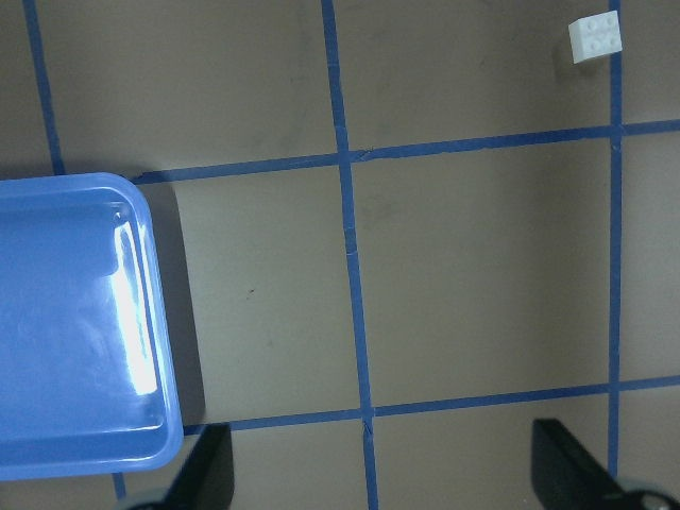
Query: how much distance between gripper fingers and the white block
Result: 38.4 cm
Query: Along the approach axis only, how far from the fingertips to the blue tray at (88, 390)?
Result: 28.9 cm
Query: Where does the blue tray sit, left or right, with respect to the gripper?
Result: left
